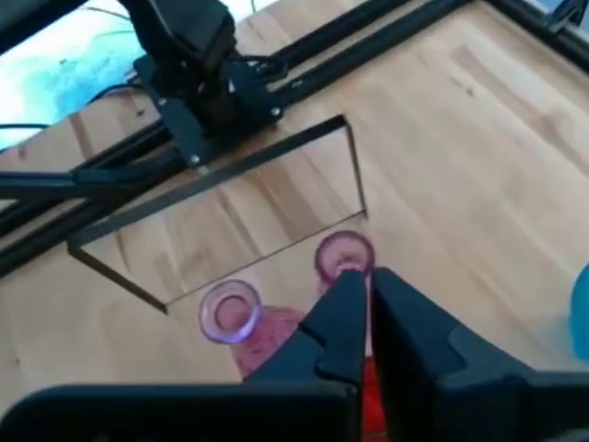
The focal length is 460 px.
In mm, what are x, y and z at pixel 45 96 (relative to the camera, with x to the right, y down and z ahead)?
(-1055, -532, 1976)

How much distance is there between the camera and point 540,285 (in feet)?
1.292

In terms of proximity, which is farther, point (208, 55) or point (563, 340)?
point (208, 55)

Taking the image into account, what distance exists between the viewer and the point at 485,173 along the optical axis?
0.454 meters

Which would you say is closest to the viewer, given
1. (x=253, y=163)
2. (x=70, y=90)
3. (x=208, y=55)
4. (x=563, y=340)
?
(x=253, y=163)

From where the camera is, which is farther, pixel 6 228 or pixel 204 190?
pixel 6 228

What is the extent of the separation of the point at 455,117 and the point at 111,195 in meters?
0.392

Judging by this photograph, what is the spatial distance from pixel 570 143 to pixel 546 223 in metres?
0.098

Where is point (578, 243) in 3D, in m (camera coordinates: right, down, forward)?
(0.261, 0.021, 0.402)

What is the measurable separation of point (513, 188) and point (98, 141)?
499 millimetres

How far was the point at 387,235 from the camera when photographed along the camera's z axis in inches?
17.65

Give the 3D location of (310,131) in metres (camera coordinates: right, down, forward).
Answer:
(0.011, -0.059, 0.298)

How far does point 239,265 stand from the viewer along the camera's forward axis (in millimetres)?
470

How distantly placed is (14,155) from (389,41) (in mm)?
510

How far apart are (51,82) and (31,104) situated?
13.3 centimetres

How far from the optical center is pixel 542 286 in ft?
1.289

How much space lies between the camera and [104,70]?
6.492ft

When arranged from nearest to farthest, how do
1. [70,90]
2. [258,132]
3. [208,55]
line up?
1. [208,55]
2. [258,132]
3. [70,90]

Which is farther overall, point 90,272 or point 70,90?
point 70,90

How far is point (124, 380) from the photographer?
442 mm

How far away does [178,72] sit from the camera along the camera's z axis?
444 mm

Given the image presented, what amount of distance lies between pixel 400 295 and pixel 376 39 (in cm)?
53.4

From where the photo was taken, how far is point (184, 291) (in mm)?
471
